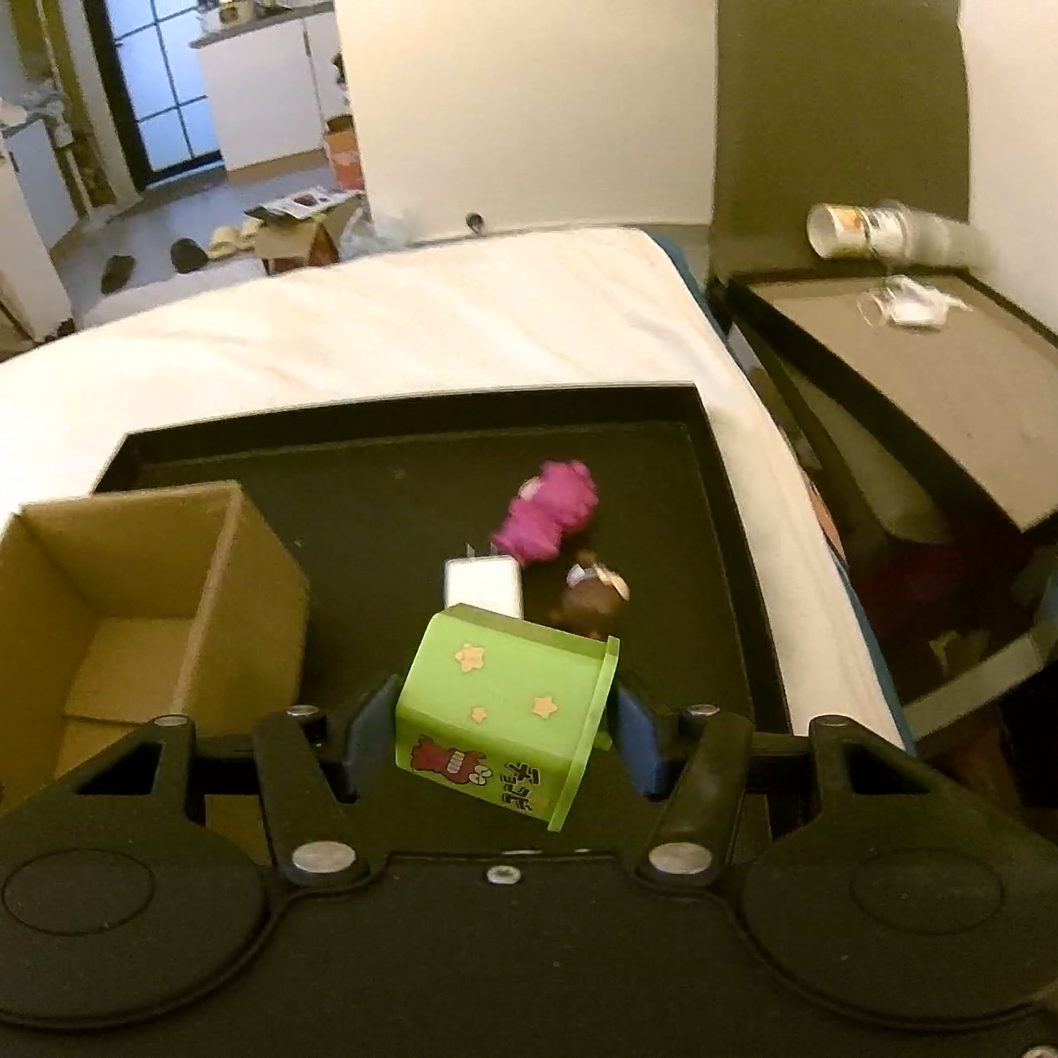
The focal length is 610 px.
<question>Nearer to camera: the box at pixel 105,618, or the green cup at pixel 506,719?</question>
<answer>The green cup</answer>
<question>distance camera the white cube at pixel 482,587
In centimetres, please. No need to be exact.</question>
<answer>30cm</answer>
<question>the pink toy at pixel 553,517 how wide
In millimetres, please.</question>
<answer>37mm</answer>
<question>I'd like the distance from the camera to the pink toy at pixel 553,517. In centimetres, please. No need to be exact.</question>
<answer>31cm</answer>
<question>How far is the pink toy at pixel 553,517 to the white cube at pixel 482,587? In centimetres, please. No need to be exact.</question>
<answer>5cm</answer>
